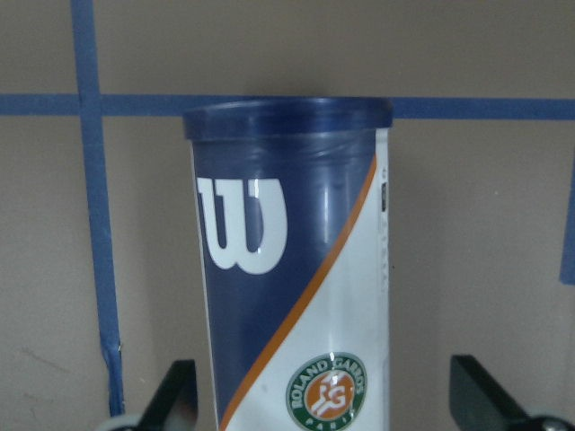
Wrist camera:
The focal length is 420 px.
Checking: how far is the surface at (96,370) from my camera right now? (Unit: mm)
The surface at (96,370) sits about 220 millimetres away.

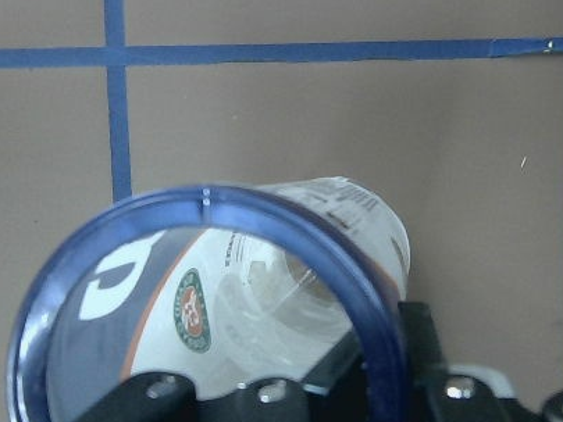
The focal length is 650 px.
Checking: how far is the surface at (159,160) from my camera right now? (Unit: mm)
The surface at (159,160) sits about 343 millimetres away.

